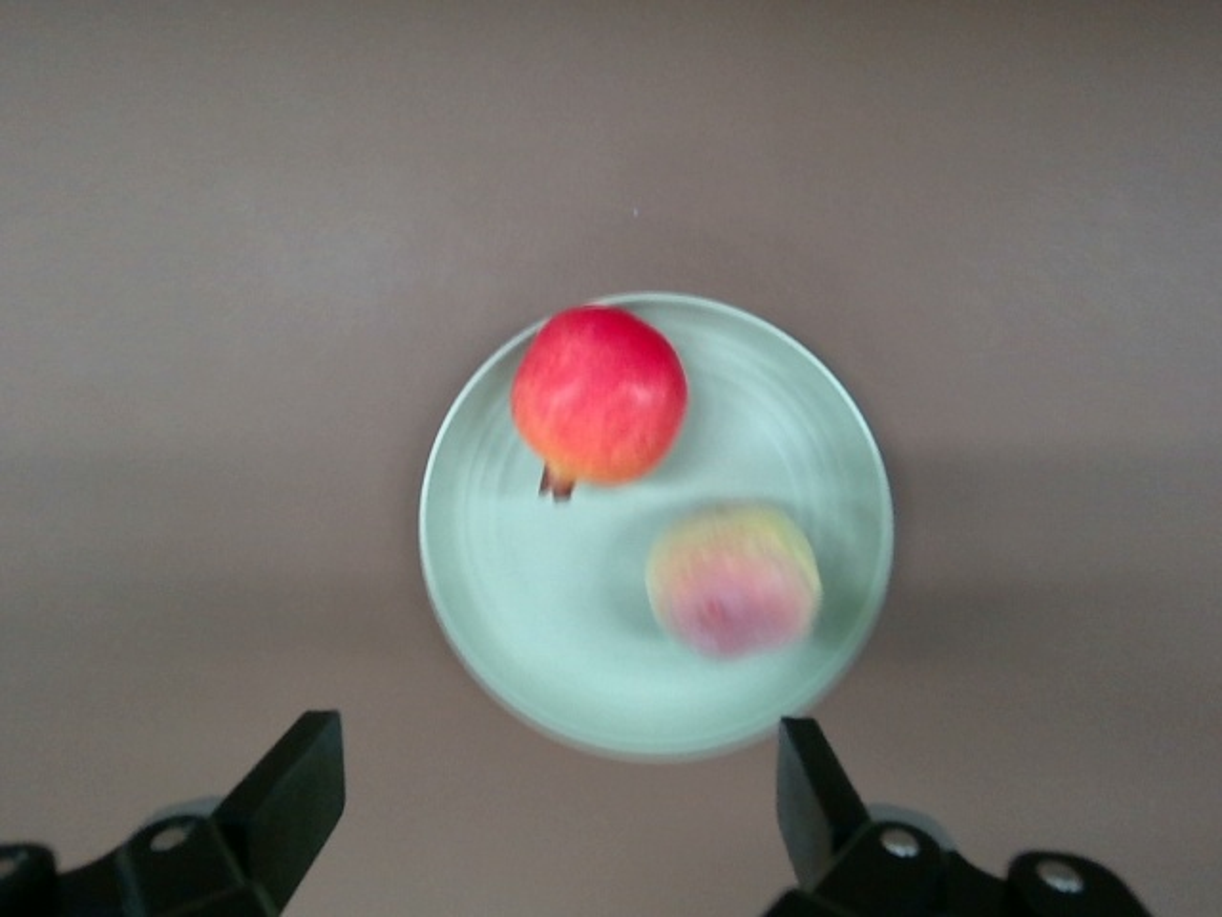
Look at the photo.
### how wide is the pomegranate at (600,383), more than 1.2 inches?
yep

### Would you say the pomegranate at (600,383) or the plate is farther from the camera?
plate

